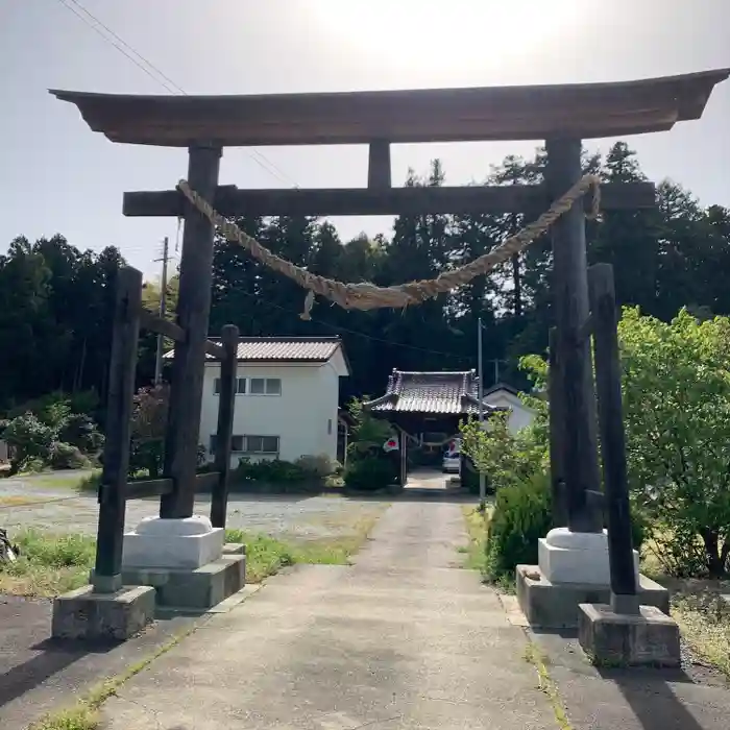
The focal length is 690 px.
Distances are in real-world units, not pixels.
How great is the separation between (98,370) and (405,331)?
20.6 meters

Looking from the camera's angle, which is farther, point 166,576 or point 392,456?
point 392,456

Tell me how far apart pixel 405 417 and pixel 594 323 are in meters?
21.9

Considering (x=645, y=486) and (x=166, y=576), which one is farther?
(x=645, y=486)

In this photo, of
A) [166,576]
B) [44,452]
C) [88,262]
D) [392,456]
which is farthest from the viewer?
[88,262]

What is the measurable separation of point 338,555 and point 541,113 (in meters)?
6.86

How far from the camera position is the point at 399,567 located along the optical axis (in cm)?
912

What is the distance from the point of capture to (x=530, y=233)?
17.7 feet

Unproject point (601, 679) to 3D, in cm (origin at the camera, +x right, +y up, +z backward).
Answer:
(128, -171, -376)

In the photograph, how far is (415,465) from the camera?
4147 centimetres

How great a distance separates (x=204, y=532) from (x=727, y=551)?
18.6 feet

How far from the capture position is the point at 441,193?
5754 millimetres

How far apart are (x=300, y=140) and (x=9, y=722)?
470cm

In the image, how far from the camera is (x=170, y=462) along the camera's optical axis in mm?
5645

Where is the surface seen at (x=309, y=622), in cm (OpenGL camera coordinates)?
(-39, -181, -488)

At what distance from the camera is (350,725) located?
121 inches

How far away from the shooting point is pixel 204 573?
5.22 m

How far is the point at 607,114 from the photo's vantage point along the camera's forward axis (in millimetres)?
5504

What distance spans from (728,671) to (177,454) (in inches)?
162

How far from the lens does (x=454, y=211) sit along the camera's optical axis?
19.1ft

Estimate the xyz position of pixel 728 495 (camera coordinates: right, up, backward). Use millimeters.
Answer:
(3792, -1365, -7227)

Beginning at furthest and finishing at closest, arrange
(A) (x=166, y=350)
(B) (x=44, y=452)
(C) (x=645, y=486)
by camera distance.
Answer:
1. (A) (x=166, y=350)
2. (B) (x=44, y=452)
3. (C) (x=645, y=486)

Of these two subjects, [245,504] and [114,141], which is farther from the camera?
[245,504]
